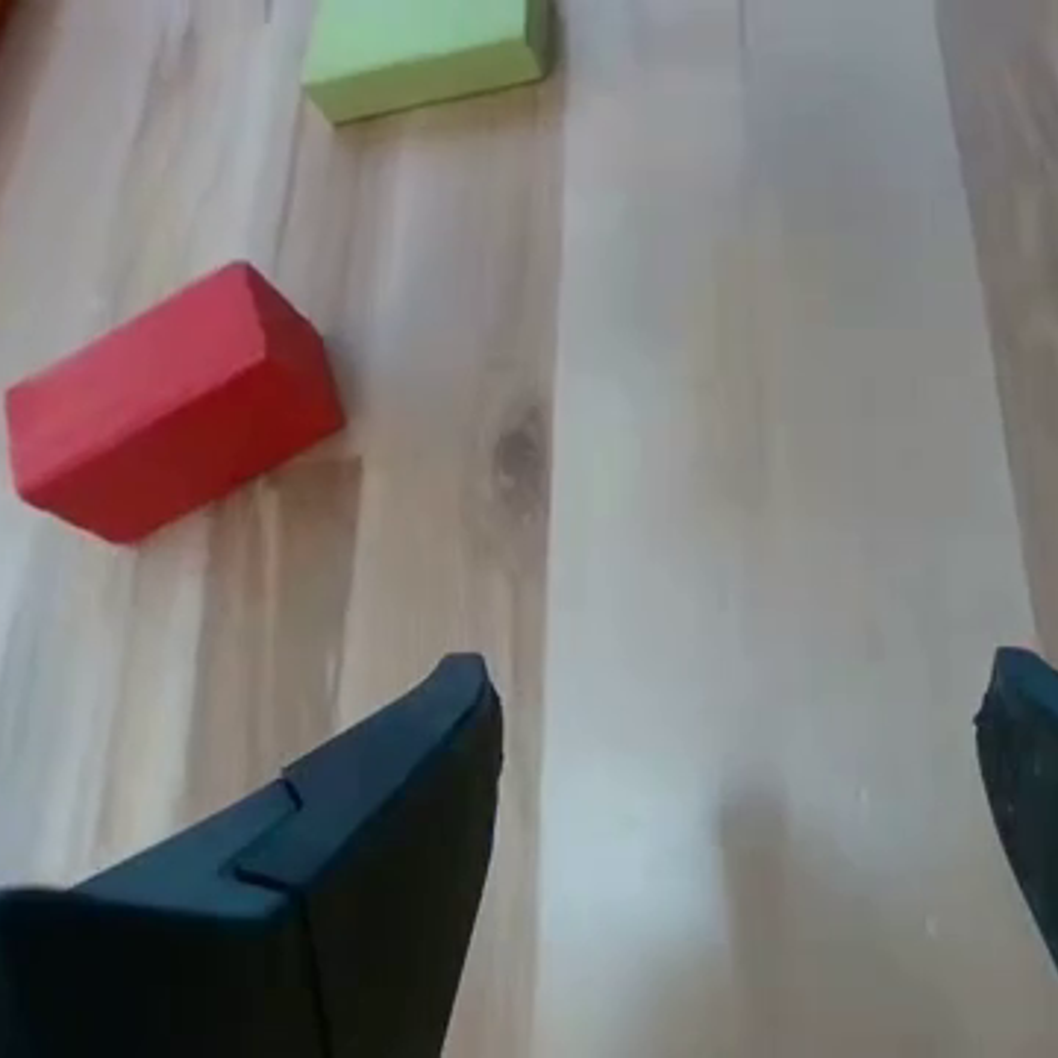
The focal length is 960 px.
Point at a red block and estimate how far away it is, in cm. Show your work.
Location: (192, 398)
Edge pixels: (118, 326), (216, 497)
Apparent span = √((216 − 118)² + (497 − 326)²) = 197 px
Real span ≈ 4.1 cm
Distance from the camera = focal length × real span / apparent span = 960 × 4.1 / 197 = 20.0 cm
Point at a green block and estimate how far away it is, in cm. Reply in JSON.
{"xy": [401, 54], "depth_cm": 23.7}
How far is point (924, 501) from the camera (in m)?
0.17
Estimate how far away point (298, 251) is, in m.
0.24
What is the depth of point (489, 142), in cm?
23.5
